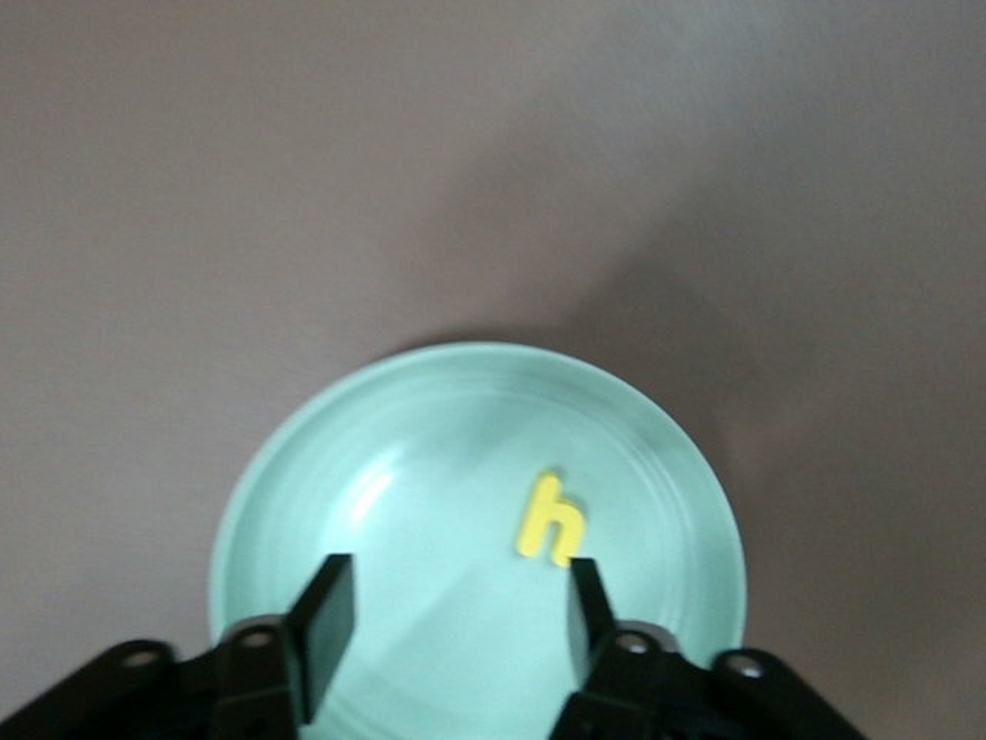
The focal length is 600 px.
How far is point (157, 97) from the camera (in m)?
0.224
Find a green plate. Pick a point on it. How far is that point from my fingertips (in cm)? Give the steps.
Where the fingertips would meet: at (460, 602), depth ≈ 16.4 cm
Green plate: at (439, 461), depth ≈ 23.8 cm
Ahead = object depth − fingertip depth = 23.8 − 16.4 = 7.4 cm
Right of the fingertips ≈ -1.3 cm
Down from the fingertips ≈ -2.8 cm
Distance = √(ahead² + right² + down²) = √(7.4² + (-1.3)² + (-2.8)²) = 8.0 cm
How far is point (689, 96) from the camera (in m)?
0.231
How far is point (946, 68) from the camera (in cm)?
23.4
